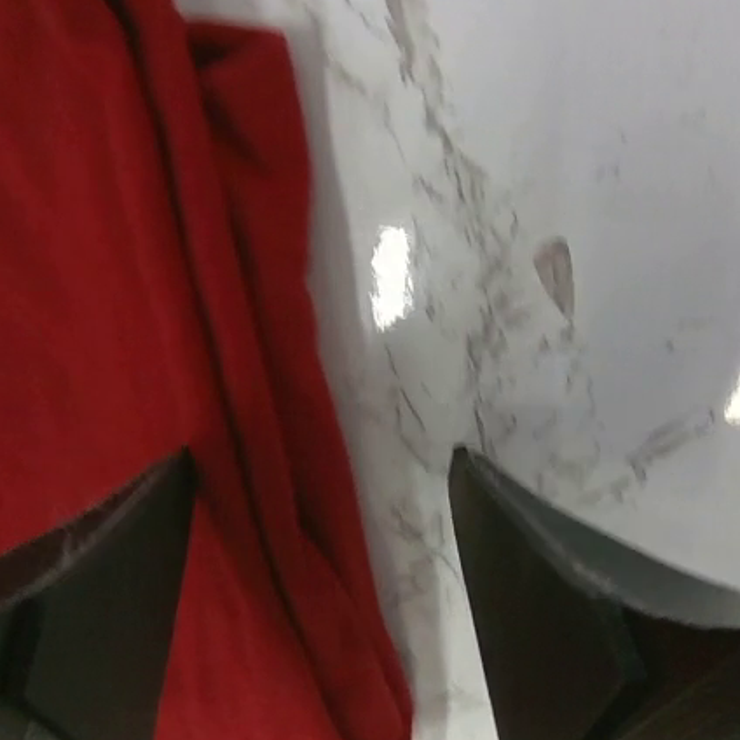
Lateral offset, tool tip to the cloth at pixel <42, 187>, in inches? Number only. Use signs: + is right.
-2.5
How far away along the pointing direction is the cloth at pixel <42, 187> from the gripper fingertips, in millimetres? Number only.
53
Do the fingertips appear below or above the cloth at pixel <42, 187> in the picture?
below
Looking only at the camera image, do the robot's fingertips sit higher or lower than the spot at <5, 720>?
higher
